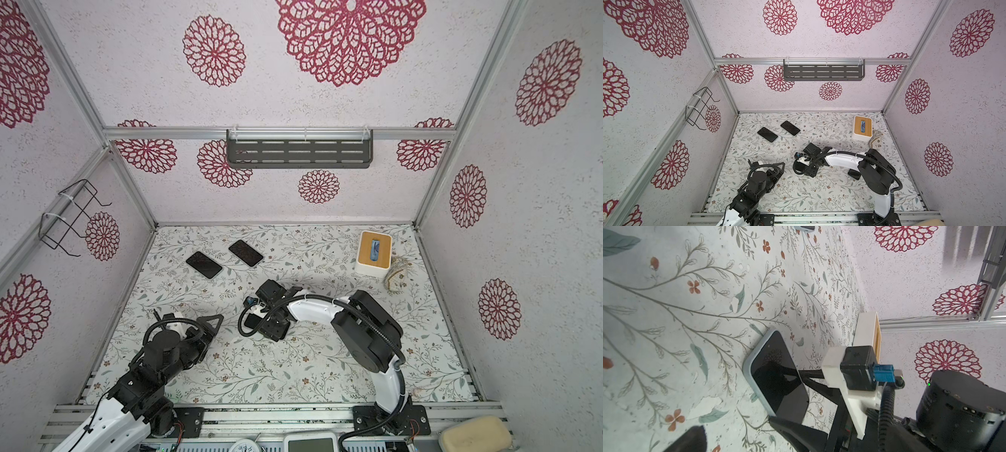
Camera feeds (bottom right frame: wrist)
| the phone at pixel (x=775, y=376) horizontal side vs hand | Left. |
